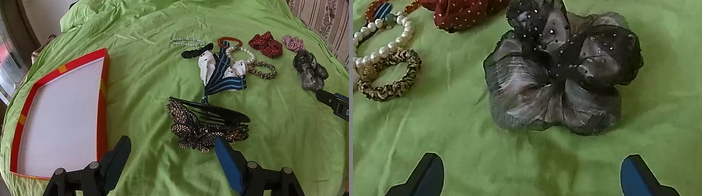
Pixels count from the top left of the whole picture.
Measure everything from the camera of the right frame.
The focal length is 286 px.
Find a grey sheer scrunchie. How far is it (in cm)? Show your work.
Location: (560, 77)
Opposite edges: (493, 50), (618, 88)
Size in the image = √((618 − 493)² + (88 − 50)²) = 131 px
True size ≈ 7.8 cm
Depth = focal length × true size / size in the image = 286 × 7.8 / 131 = 17.0 cm
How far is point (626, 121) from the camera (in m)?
0.175
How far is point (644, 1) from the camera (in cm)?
24.1
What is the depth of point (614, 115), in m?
0.160
